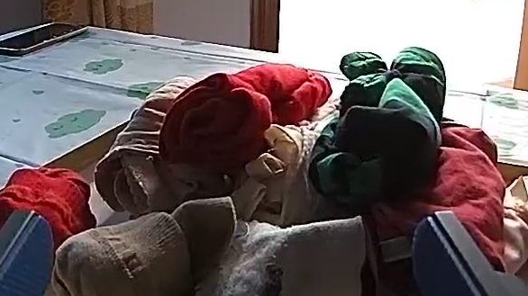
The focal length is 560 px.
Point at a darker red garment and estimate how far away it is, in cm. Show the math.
Position in the image: (296, 93)
Endpoints: (267, 63), (314, 115)
Apparent size = sqrt((314 - 267)**2 + (115 - 63)**2) = 70 px
True size ~ 5.1 cm
Distance from the camera = focal length * true size / apparent size = 560 * 5.1 / 70 = 40.8 cm
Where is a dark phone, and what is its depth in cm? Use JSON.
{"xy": [31, 40], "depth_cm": 86.8}
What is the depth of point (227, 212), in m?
0.28
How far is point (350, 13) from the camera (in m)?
3.09
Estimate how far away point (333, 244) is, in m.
0.26
